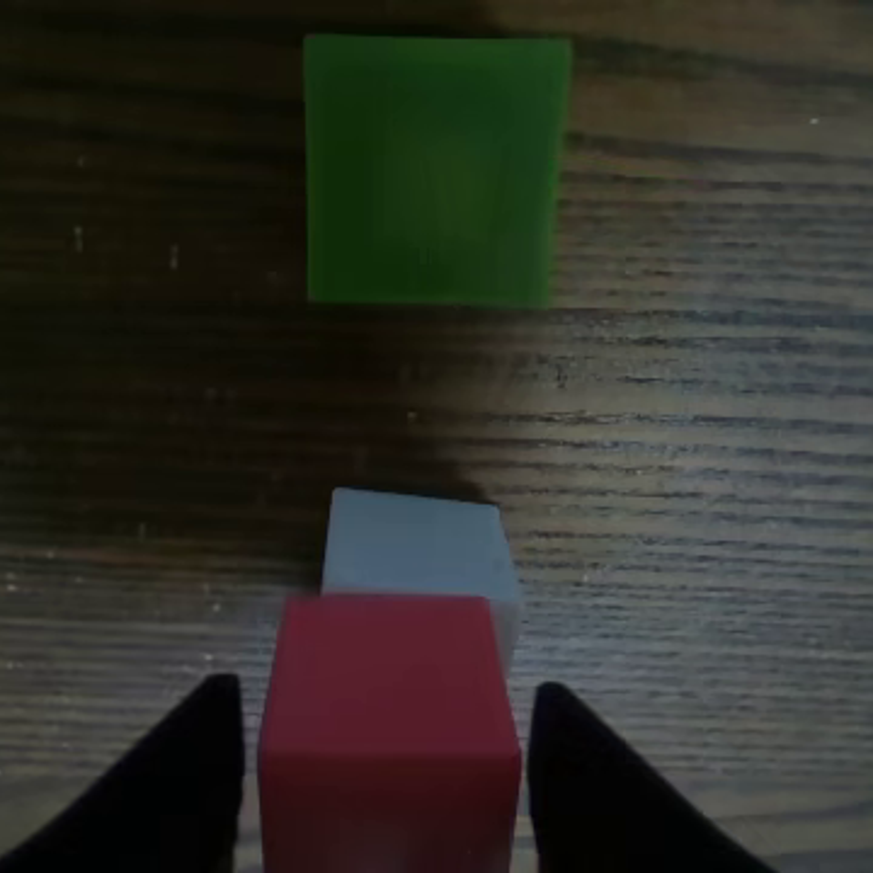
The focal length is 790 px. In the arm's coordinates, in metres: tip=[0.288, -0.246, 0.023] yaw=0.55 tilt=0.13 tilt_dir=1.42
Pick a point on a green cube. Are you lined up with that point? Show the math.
Green cube: pixel (432, 166)
Going straight down, the gripper lands at: (373, 585)
Error right in the picture ≈ 0.007 m
Error up in the picture ≈ 0.065 m
Picture right, in the arm's axes = (cos(yaw), sin(yaw)) = (cos(0.55), sin(0.55)) = (0.853, 0.523)
Picture up, in the arm's axes = (-sin(yaw), cos(yaw)) = (-0.523, 0.853)
Move = error right × picture right + error up × picture up = 0.007 × (0.853, 0.523) + 0.065 × (-0.523, 0.853) = (-0.028, 0.059) m
New position = tip + move = (0.288, -0.246) + (-0.028, 0.059) = (0.260, -0.187) m
Length of the move = √((-0.028)² + 0.059²) = 0.065 m
Lined up (within 0.02 m)? 0.065 ≥ 0.02, so no
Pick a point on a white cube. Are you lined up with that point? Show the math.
White cube: pixel (423, 556)
Going straight down, the gripper lands at: (373, 585)
Error right in the picture ≈ 0.007 m
Error up in the picture ≈ 0.016 m
Picture right, in the arm's axes = (cos(yaw), sin(yaw)) = (cos(0.55), sin(0.55)) = (0.853, 0.523)
Picture up, in the arm's axes = (-sin(yaw), cos(yaw)) = (-0.523, 0.853)
Move = error right × picture right + error up × picture up = 0.007 × (0.853, 0.523) + 0.016 × (-0.523, 0.853) = (-0.002, 0.017) m
New position = tip + move = (0.288, -0.246) + (-0.002, 0.017) = (0.286, -0.229) m
Length of the move = √((-0.002)² + 0.017²) = 0.017 m
Lined up (within 0.02 m)? 0.017 < 0.02, so yes
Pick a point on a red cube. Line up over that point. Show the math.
Red cube: pixel (391, 743)
Going straight down, the gripper lands at: (373, 585)
Error right in the picture ≈ 0.002 m
Error up in the picture ≈ 0.014 m, after correcting for the viewing angle (in raw pixels, the point is below the landing spot)
Picture right, in the arm's axes = (cos(yaw), sin(yaw)) = (cos(0.55), sin(0.55)) = (0.853, 0.523)
Picture up, in the arm's axes = (-sin(yaw), cos(yaw)) = (-0.523, 0.853)
Move = error right × picture right + error up × picture up = 0.002 × (0.853, 0.523) + 0.014 × (-0.523, 0.853) = (-0.006, 0.013) m
New position = tip + move = (0.288, -0.246) + (-0.006, 0.013) = (0.282, -0.233) m
Length of the move = √((-0.006)² + 0.013²) = 0.014 m
Lined up before moving (within 0.02 m)? 0.014 < 0.02, so yes
